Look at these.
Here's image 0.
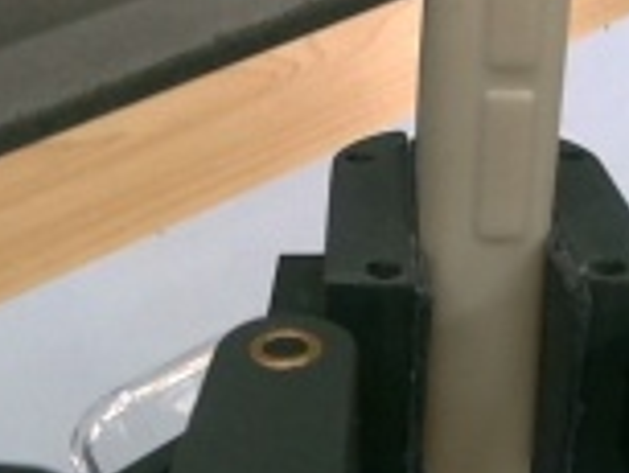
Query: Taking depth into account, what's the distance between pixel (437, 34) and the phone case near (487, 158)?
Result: around 1.2 centimeters
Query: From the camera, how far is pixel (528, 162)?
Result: around 8.0 centimeters
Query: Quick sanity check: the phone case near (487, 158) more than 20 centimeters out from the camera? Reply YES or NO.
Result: NO
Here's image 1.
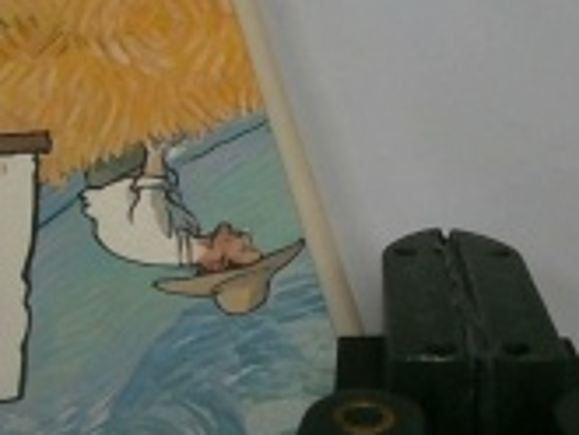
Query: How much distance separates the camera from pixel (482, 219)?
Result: around 12.2 centimeters
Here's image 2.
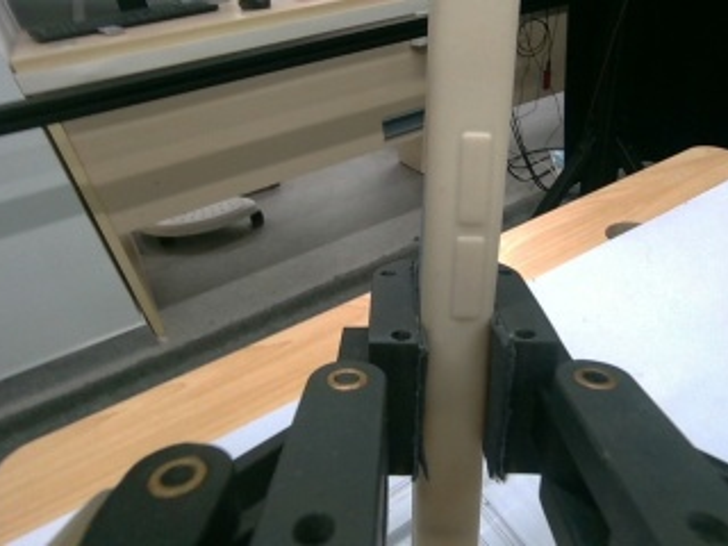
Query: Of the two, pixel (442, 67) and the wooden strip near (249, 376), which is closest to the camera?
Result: pixel (442, 67)
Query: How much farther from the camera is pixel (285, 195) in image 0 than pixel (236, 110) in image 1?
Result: 19.6 centimeters
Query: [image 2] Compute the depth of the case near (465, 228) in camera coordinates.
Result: around 8.0 centimeters
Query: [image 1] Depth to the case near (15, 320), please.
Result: around 9.8 centimeters
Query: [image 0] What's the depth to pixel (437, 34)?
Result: around 7.8 centimeters
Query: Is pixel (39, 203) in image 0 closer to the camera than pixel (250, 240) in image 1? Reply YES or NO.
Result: NO
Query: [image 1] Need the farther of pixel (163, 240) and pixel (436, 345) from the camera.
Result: pixel (163, 240)
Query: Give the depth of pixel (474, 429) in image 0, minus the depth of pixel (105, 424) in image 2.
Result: -27.4 centimeters
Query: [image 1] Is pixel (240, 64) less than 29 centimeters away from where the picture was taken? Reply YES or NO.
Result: YES
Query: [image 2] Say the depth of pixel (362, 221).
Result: around 180.4 centimeters
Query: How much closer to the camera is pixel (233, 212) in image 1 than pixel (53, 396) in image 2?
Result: 116.0 centimeters
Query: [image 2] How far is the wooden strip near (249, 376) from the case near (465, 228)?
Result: around 33.0 centimeters
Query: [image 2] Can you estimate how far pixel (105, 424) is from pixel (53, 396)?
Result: around 109.3 centimeters
